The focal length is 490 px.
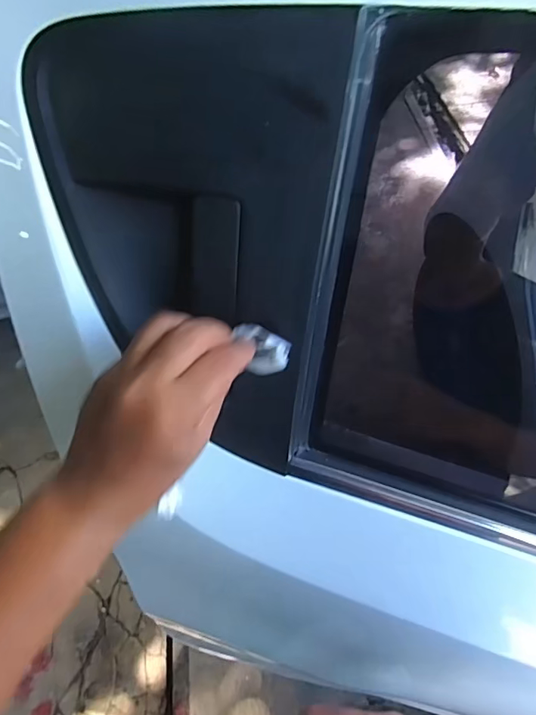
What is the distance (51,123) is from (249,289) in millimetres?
165

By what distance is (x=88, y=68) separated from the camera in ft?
0.982

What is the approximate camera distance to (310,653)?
121.4cm

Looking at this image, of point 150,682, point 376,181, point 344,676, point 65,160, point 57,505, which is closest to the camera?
point 57,505

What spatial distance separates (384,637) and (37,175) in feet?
3.989

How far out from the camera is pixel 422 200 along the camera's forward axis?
239.6 centimetres

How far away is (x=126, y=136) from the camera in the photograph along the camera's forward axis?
0.315 m

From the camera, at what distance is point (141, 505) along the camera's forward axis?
30.0 centimetres

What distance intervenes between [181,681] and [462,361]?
1215 millimetres

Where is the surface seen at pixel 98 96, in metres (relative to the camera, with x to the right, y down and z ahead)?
(-0.107, -0.164, 0.307)

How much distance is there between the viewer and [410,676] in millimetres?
1109

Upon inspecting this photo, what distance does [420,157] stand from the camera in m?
2.640

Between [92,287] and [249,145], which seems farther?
[92,287]

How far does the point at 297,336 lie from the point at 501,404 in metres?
1.204

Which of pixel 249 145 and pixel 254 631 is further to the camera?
pixel 254 631

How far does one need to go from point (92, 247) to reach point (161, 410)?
15.1 cm

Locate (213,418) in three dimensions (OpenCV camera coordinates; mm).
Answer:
(-35, 39, 315)

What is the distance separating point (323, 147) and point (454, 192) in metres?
1.339

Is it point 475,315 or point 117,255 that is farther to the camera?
point 475,315

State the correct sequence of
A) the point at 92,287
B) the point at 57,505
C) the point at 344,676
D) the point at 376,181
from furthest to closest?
the point at 376,181, the point at 344,676, the point at 92,287, the point at 57,505

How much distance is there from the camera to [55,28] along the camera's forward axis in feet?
0.949

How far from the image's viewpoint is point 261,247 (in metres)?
0.322

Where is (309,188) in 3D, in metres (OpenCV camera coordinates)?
(0.025, -0.101, 0.293)
